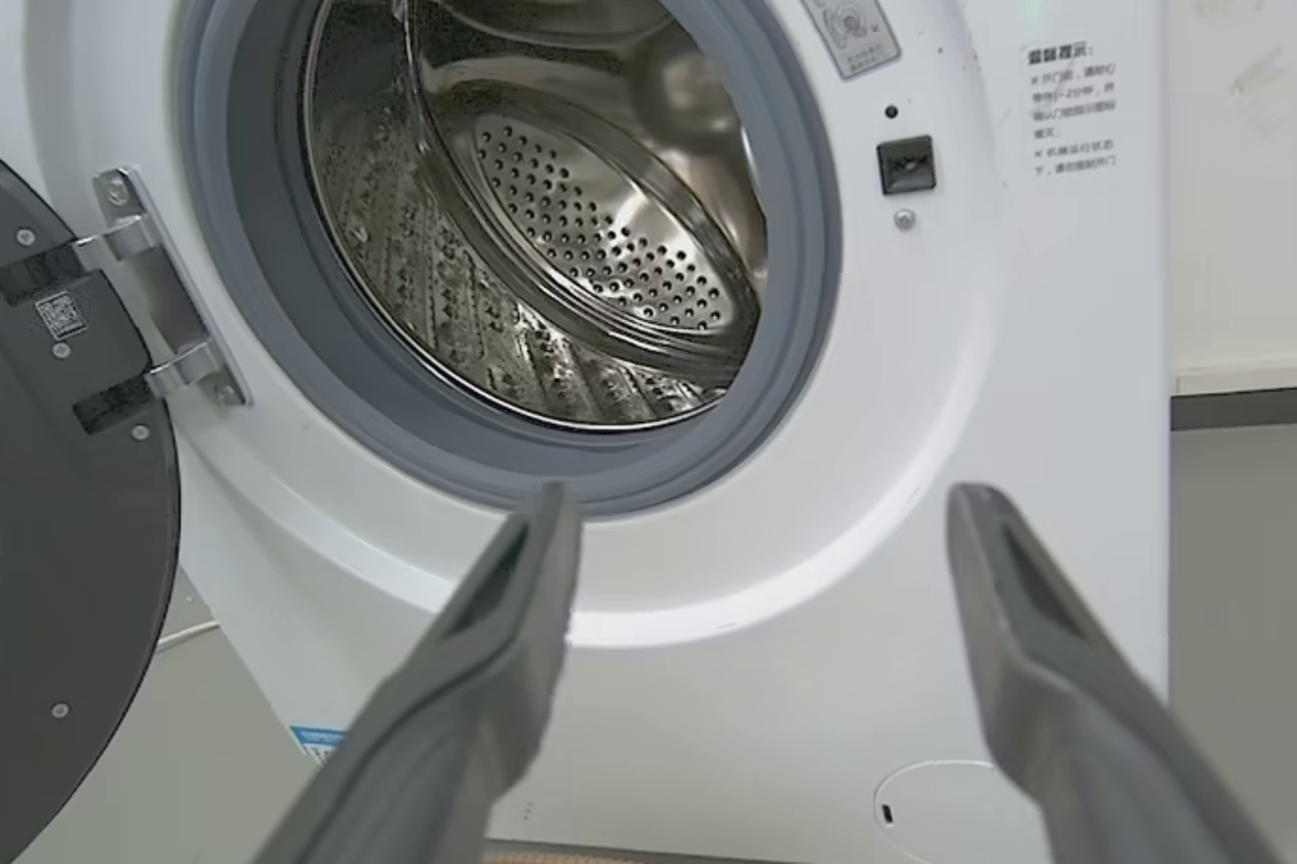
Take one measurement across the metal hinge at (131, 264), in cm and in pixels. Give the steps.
True size ≈ 11.6 cm
Edge pixels: (94, 192), (195, 387)
Size in pixels = √((195 - 94)² + (387 - 192)²) = 220 px
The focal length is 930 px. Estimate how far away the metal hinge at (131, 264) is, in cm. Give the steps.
Distance = focal length × true size / size in pixels = 930 × 11.6 / 220 = 49.0 cm
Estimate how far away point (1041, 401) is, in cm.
41.3
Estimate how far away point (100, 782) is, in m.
0.932
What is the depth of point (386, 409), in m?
0.548
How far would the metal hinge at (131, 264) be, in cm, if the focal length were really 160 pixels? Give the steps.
Distance = focal length × true size / size in pixels = 160 × 11.6 / 220 = 8.4 cm
